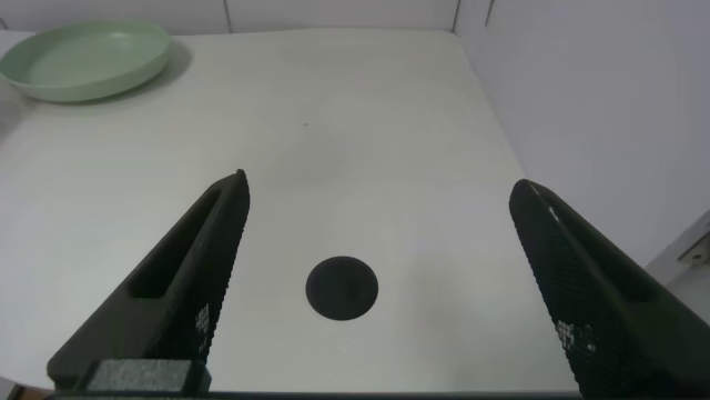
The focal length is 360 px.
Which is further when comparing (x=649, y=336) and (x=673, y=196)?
(x=673, y=196)

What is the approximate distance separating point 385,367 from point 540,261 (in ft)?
0.59

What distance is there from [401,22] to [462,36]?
11.0 cm

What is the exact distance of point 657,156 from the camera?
0.24m

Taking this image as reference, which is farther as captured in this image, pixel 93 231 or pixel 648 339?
pixel 93 231

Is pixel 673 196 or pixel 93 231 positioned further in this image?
pixel 93 231

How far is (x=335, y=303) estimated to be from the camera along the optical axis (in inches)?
11.20

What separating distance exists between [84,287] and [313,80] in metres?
0.37

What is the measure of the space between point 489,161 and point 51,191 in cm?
46.1

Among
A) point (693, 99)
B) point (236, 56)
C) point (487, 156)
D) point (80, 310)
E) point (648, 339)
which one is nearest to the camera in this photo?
point (648, 339)

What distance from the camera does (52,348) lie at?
255mm

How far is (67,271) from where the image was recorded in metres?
0.30

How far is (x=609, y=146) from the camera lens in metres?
0.28

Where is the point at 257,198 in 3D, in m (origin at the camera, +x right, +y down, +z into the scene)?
(-0.094, -0.006, 0.359)

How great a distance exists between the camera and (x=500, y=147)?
0.42 metres

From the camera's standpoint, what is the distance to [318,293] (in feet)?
0.95

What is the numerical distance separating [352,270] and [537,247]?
0.692 feet

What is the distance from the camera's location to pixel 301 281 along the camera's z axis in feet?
0.97

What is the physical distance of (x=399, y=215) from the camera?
13.72 inches

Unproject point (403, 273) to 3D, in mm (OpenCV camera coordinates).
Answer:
(43, 59, 304)

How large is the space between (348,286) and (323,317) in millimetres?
33

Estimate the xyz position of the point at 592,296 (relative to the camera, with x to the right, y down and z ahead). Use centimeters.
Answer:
(5.5, 2.1, 8.1)

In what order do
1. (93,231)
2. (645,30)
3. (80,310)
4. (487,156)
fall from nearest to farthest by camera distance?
1. (645,30)
2. (80,310)
3. (93,231)
4. (487,156)
